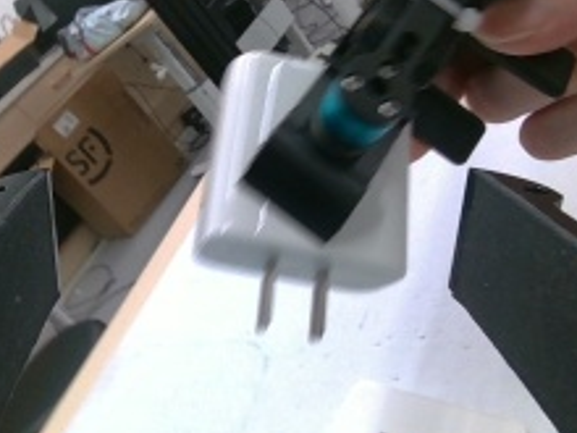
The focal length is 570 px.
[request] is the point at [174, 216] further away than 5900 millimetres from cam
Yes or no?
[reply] No.
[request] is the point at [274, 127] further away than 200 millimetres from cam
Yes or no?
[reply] No.
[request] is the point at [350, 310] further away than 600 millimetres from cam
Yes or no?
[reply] No.
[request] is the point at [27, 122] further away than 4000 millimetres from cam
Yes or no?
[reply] No.
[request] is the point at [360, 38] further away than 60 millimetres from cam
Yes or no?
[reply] Yes.
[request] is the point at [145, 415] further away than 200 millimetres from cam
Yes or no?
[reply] Yes.
